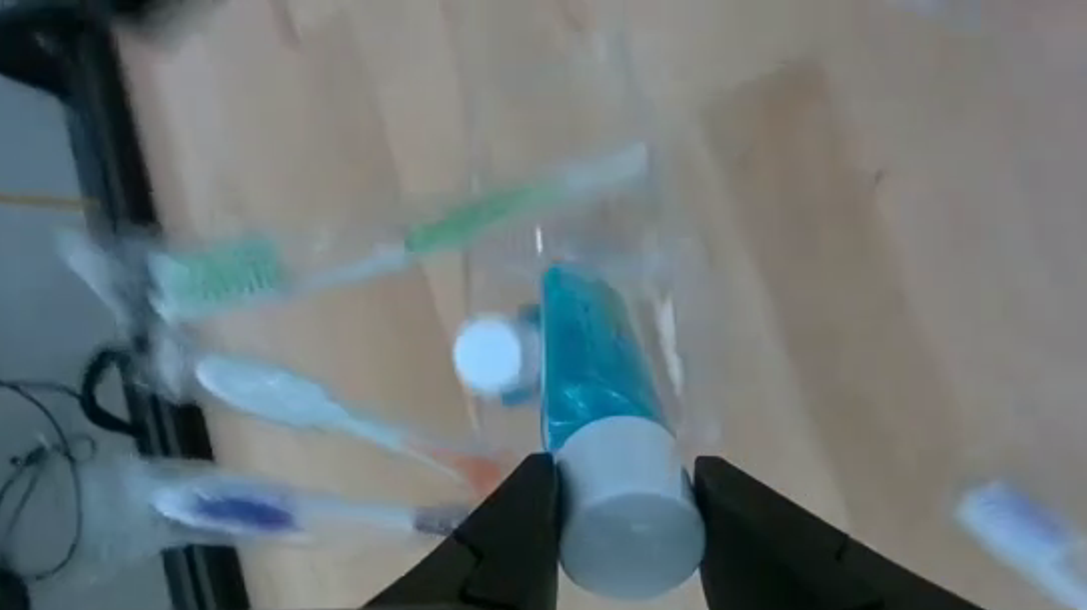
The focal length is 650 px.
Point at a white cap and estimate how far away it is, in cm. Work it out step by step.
Location: (633, 541)
Edges: (625, 416), (635, 598)
Apparent size = √((635 − 625)² + (598 − 416)²) = 182 px
Physical size ≈ 2.7 cm
Depth = focal length × physical size / apparent size = 650 × 2.7 / 182 = 9.6 cm
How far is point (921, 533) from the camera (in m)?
0.23
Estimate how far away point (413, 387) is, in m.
0.31
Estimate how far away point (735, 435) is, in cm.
25.6
